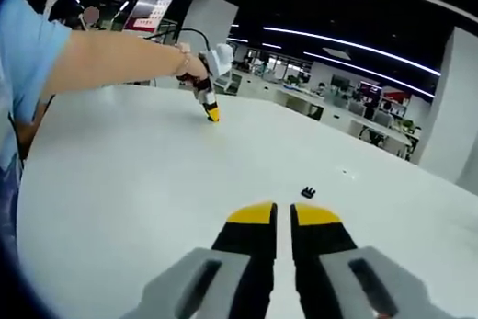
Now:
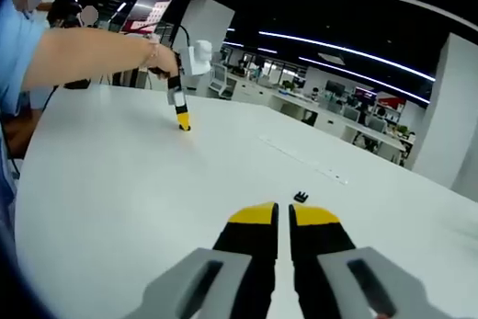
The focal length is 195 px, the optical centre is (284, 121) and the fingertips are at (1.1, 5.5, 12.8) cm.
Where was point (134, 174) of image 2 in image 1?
[141, 174]
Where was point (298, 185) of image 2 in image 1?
[304, 180]
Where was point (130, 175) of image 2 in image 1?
[138, 175]
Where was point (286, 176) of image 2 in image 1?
[292, 171]
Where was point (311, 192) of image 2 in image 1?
[317, 188]
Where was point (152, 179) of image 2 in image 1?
[159, 179]
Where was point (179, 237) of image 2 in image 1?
[182, 238]
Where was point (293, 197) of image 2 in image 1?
[300, 192]
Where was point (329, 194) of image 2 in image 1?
[336, 189]
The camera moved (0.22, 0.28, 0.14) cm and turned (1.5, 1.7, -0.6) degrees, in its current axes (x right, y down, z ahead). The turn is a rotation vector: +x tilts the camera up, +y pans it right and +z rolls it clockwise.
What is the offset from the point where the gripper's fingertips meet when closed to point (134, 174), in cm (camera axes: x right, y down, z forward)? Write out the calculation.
In image 1: (141, 174)
Lens distortion: too large to triangulate
Estimated depth ≈ 19.7 cm
Right of the camera ≈ -20.4 cm
Down from the camera ≈ 7.1 cm
Offset = (right, down, depth) - fingertips = (-20.4, 7.1, 19.7) - (1.1, 5.5, 12.8) = (-21.5, 1.6, 6.9) cm
Would the fingertips close on that exact spot? no
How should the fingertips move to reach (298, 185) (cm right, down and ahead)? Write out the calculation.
In image 1: (304, 180)
Lens distortion: small
Corrected for the turn = (304, 180) rotated by (-1.5, -1.7, 0.6) degrees = (298, 186)
Shift in y = 186 - 185 = 1 px, too small to triangulate
Estimated depth ≈ 36.0 cm
Right of the camera ≈ 2.6 cm
Down from the camera ≈ 12.3 cm
Offset = (right, down, depth) - fingertips = (2.6, 12.3, 36.0) - (1.1, 5.5, 12.8) = (1.5, 6.8, 23.2) cm
Would the fingertips close on that exact spot? no
